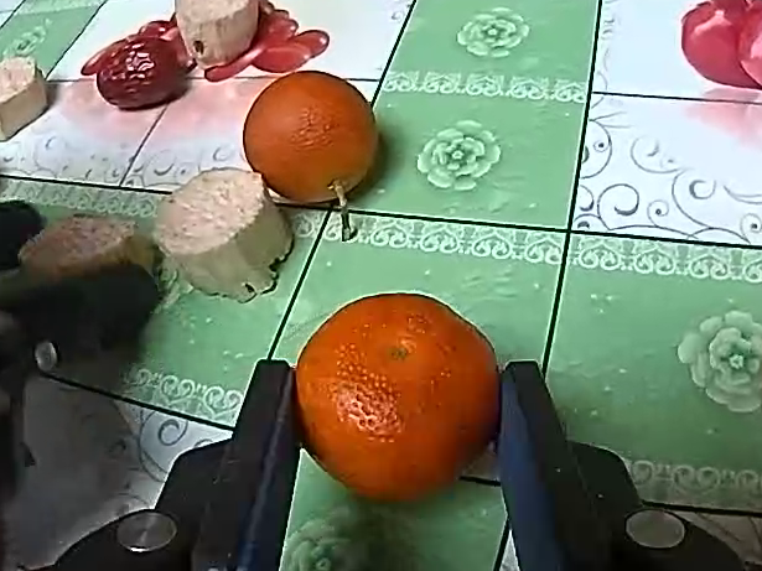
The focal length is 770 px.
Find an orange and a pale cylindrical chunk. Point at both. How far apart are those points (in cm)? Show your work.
Orange: at (393, 383), depth ≈ 10.7 cm
Pale cylindrical chunk: at (222, 227), depth ≈ 16.5 cm
Offset across the image ≈ 4.2 cm
Depth offset = 16.5 - 10.7 = 5.8 cm
Distance = √(offset across the image² + depth offset²) = √(4.2² + 5.8²) = 7.2 cm
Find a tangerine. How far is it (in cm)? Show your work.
Pixel: (311, 125)
Opposite edges: (265, 89), (359, 183)
Span in the image = √((359 - 265)² + (183 - 89)²) = 133 px
Real span ≈ 3.1 cm
Distance = focal length × real span / span in the image = 770 × 3.1 / 133 = 17.9 cm
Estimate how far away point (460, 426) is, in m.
0.108
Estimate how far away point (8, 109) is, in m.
0.237
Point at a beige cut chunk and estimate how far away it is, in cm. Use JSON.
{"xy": [8, 92], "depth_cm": 23.7}
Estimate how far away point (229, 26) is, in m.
0.230
